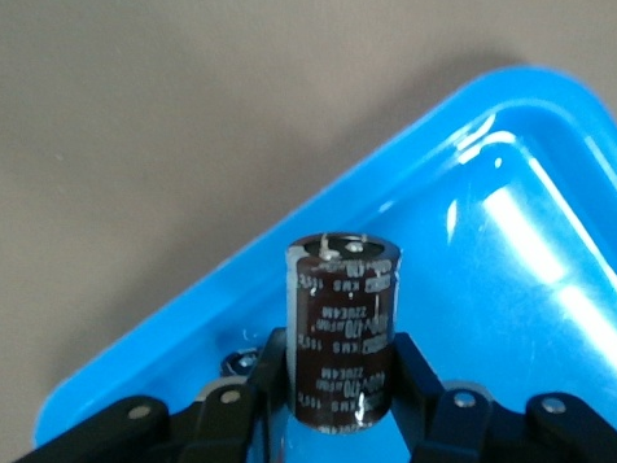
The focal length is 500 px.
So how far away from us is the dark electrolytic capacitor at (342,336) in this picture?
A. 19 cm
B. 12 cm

B. 12 cm

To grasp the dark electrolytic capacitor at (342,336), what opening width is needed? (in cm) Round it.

3 cm.

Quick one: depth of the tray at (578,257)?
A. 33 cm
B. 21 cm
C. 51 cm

B. 21 cm

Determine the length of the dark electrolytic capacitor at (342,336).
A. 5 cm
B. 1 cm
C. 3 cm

A. 5 cm

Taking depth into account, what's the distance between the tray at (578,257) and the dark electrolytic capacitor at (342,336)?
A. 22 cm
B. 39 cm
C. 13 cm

C. 13 cm

